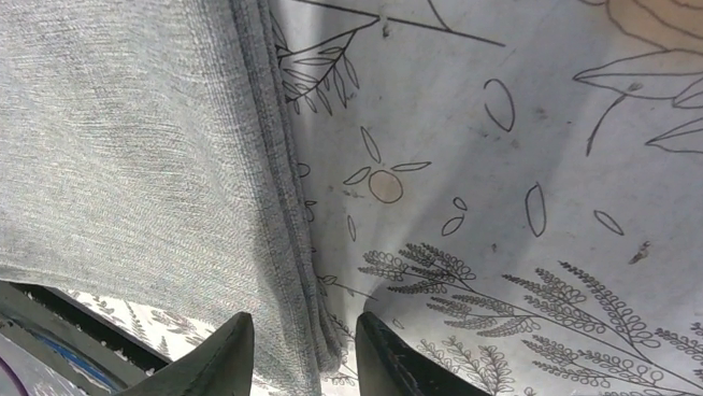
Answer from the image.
[request] I want to know the distance between the gripper fingertips and the napkin at x=94, y=141.
a) 19.4 centimetres b) 9.6 centimetres c) 78.1 centimetres d) 38.9 centimetres
[reply] b) 9.6 centimetres
